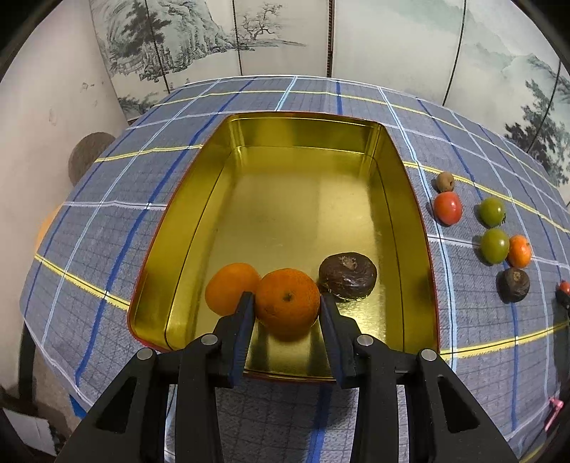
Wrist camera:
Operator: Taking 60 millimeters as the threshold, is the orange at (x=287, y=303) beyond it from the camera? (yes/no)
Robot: Yes.
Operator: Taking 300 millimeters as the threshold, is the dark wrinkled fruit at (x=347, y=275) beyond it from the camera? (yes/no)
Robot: No.
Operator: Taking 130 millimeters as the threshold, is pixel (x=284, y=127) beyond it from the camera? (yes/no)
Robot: Yes.
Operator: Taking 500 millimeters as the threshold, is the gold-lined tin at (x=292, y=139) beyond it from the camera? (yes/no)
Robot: No.
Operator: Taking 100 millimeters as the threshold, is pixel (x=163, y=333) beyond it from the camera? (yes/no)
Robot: Yes.
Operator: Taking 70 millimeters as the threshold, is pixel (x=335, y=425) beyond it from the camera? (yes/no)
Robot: Yes.
